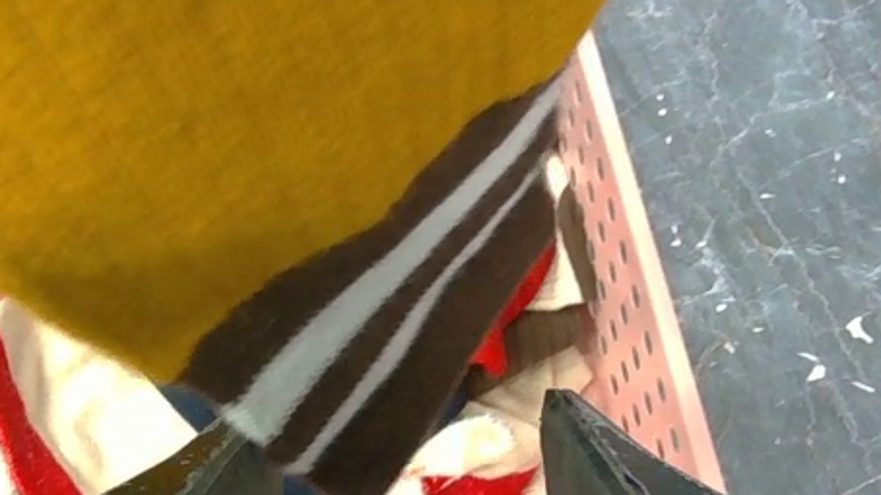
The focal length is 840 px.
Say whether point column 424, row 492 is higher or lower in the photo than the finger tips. Lower.
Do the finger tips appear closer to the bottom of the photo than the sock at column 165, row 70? Yes.
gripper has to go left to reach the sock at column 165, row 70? Yes.
